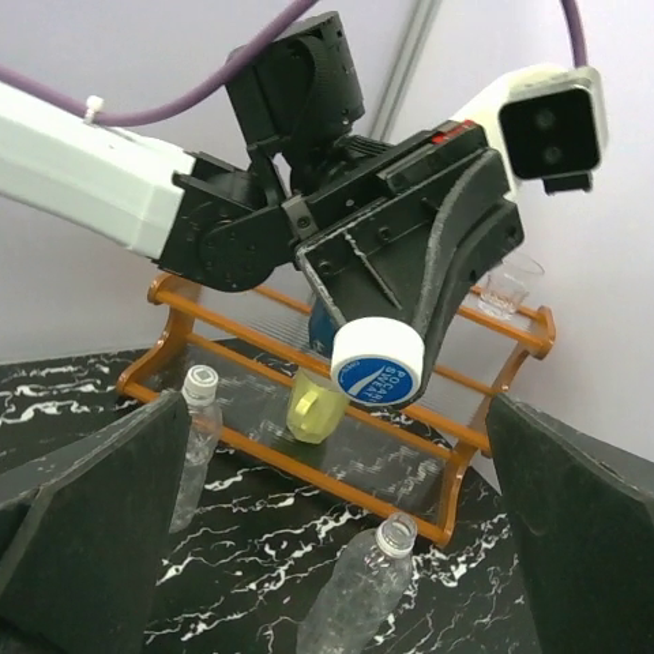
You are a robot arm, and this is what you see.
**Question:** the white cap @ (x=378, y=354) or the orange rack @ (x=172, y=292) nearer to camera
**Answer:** the white cap

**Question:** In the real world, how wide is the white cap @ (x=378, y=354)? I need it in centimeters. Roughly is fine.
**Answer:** 3 cm

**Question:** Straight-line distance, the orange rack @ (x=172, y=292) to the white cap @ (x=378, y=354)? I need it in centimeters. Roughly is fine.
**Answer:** 62 cm

